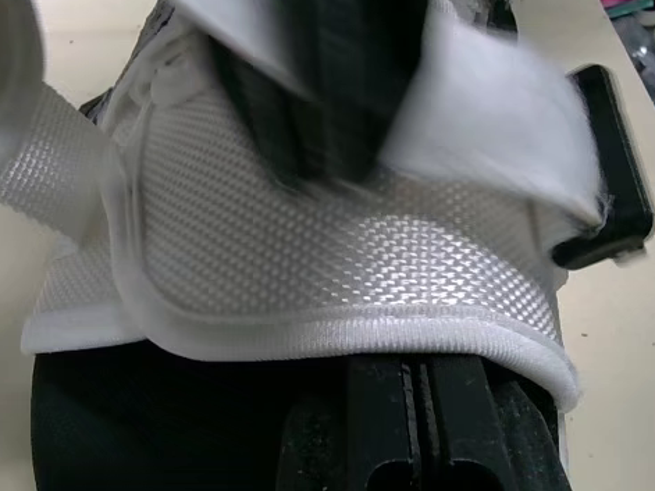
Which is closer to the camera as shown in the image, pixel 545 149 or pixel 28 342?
pixel 545 149

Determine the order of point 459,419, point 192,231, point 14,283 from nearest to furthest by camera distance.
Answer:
point 459,419 → point 192,231 → point 14,283

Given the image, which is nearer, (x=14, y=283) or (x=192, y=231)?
(x=192, y=231)

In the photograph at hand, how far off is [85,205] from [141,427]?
1.66 inches

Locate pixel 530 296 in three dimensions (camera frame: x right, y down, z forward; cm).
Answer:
(3.0, 0.8, 7.9)

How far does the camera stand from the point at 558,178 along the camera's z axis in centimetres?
7.5

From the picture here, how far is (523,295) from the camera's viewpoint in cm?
7.8

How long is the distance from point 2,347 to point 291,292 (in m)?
0.089

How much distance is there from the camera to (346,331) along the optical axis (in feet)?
0.222

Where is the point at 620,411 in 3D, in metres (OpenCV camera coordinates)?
(0.061, 0.034, 0.110)

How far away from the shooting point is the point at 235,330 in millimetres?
74

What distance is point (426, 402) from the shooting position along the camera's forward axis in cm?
6.4

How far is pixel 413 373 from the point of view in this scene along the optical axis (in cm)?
6.7

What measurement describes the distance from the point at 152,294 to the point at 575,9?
219 millimetres

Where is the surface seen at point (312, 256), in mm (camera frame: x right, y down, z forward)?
(-2, 2, 74)

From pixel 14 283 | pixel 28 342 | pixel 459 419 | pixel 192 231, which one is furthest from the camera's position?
pixel 14 283

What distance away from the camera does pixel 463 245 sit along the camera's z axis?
0.247 ft

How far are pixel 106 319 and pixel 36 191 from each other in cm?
2.5

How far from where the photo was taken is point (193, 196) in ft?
0.286

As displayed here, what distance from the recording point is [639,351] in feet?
0.391

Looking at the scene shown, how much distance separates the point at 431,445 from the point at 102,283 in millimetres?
68

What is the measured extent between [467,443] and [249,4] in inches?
2.20

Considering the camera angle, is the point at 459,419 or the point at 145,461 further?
the point at 145,461
